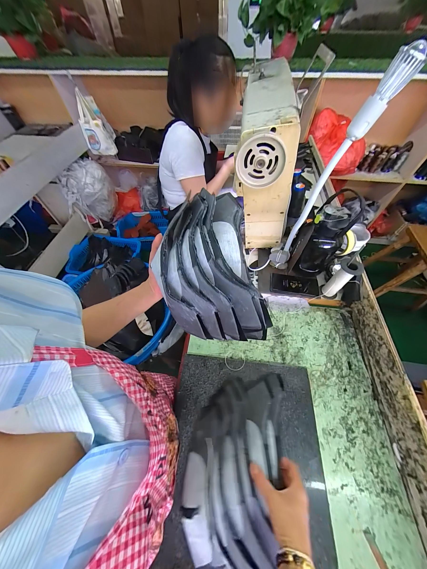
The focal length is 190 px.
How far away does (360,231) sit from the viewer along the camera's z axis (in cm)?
64.6

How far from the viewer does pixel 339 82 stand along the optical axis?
3.742 feet

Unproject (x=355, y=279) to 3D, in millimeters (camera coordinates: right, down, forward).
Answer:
(441, -15, 585)

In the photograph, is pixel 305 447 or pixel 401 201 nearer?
pixel 305 447

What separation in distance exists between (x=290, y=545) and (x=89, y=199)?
2067mm

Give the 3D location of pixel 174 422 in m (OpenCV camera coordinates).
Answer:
(-0.084, 0.296, 0.402)

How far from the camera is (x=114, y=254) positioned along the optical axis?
1.726 m

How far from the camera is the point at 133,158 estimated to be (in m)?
1.616

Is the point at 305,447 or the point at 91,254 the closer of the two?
the point at 305,447

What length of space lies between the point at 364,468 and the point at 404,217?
2.205m

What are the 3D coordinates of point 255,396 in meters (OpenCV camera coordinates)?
(0.102, 0.272, 0.456)

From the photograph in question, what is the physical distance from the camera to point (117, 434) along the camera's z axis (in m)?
0.189

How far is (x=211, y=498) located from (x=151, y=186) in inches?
85.60

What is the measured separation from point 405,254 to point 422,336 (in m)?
0.679

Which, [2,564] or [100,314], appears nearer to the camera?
[2,564]

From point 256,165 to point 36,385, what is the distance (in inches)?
20.43

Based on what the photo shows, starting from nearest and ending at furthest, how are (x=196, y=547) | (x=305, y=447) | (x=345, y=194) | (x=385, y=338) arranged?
(x=196, y=547) → (x=305, y=447) → (x=385, y=338) → (x=345, y=194)

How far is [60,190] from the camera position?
147.8 centimetres

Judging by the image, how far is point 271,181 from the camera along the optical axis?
474 mm

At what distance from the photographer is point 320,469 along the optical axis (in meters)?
0.399

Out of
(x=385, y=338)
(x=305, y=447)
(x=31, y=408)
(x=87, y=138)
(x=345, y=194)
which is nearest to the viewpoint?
(x=31, y=408)

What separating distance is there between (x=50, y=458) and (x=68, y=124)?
233.2cm

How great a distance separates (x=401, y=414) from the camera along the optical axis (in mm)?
431
